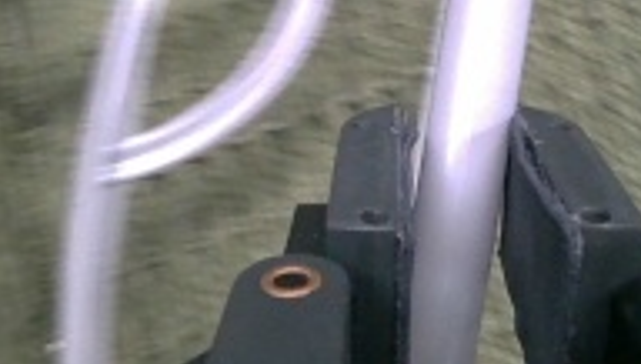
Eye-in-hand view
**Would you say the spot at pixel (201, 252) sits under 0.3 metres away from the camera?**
Yes.

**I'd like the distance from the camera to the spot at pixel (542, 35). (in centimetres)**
About 21.2 centimetres.

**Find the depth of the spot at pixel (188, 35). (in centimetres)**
About 23.0 centimetres.

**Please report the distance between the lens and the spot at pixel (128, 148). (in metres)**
About 0.173 metres.

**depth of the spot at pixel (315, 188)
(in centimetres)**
About 21.2 centimetres.

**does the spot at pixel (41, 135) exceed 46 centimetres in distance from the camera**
No.

